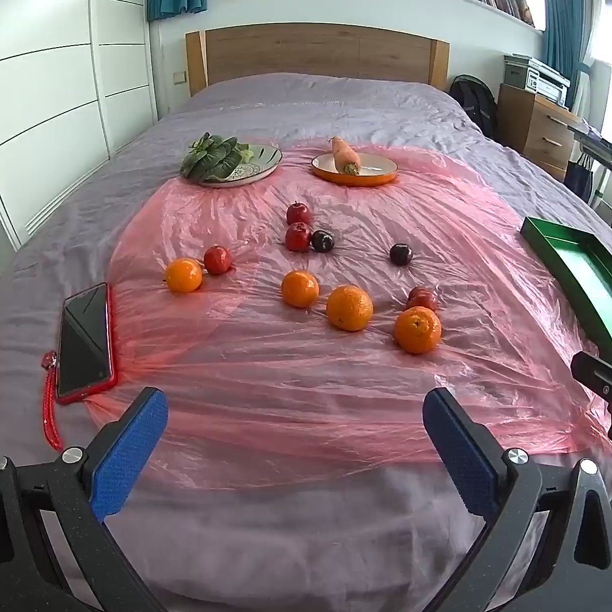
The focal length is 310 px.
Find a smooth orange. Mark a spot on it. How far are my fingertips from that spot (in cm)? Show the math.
Where the fingertips would meet: pixel (291, 380), depth ≈ 13.1 cm
Smooth orange: pixel (349, 306), depth ≈ 27.4 cm
Ahead = object depth − fingertip depth = 27.4 − 13.1 = 14.3 cm
Right of the fingertips ≈ 5.3 cm
Down from the fingertips ≈ -3.0 cm
Straight-line distance = √(ahead² + right² + down²) = √(14.3² + 5.3² + (-3.0)²) = 15.5 cm
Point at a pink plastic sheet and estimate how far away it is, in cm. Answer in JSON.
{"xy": [275, 396], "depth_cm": 22.9}
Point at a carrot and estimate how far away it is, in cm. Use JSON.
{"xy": [346, 160], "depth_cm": 50.6}
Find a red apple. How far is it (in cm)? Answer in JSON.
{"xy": [217, 259], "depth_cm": 32.8}
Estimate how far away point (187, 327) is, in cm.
28.0
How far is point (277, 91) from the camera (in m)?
1.18
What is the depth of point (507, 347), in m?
0.25
